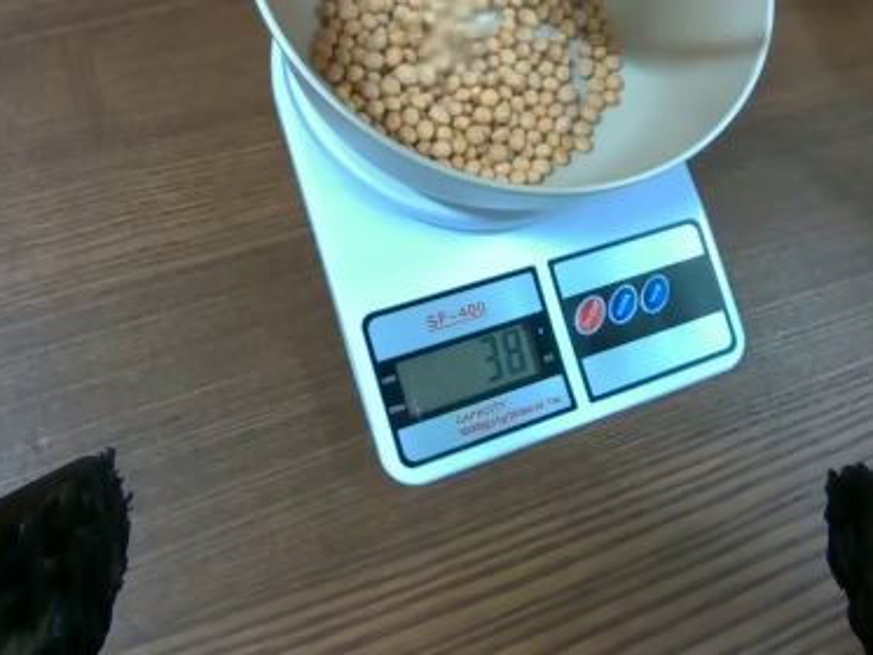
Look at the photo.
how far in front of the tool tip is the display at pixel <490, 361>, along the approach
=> About 15.6 cm, forward only.
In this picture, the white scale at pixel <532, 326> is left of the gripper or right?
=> I'd say right.
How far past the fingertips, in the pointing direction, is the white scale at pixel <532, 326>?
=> Around 16.7 cm to go.
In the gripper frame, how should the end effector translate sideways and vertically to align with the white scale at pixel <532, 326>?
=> Move 1.4 cm to the right and 8.2 cm down.
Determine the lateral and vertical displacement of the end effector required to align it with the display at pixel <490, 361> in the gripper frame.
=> The alignment correction needed for the display at pixel <490, 361> in the tool frame is 0.2 cm to the left and 8.9 cm down.
